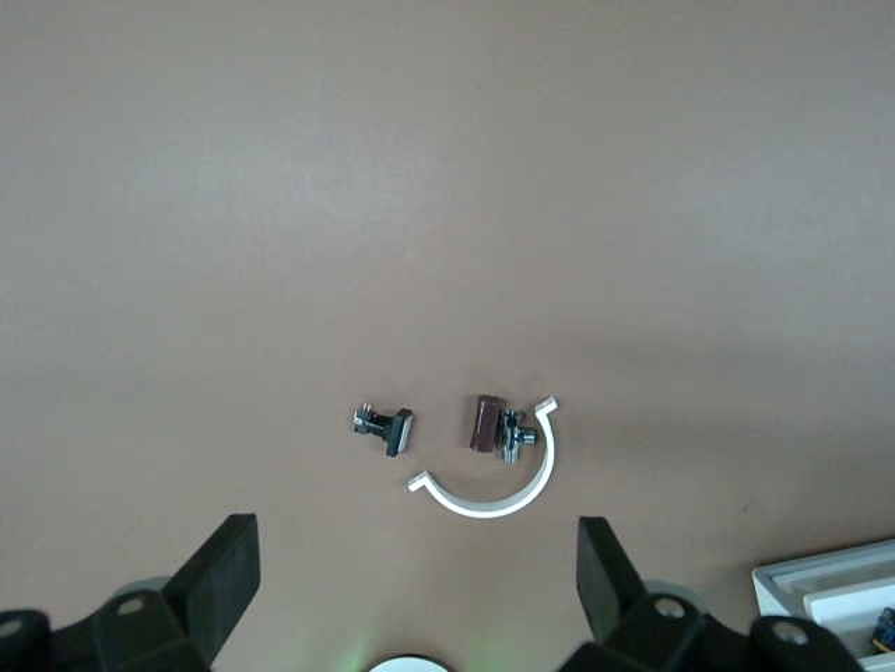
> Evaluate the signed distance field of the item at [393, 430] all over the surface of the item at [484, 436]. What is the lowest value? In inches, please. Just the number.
3
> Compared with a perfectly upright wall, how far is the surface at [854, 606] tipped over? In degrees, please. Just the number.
84
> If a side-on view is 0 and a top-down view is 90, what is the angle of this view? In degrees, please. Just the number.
81
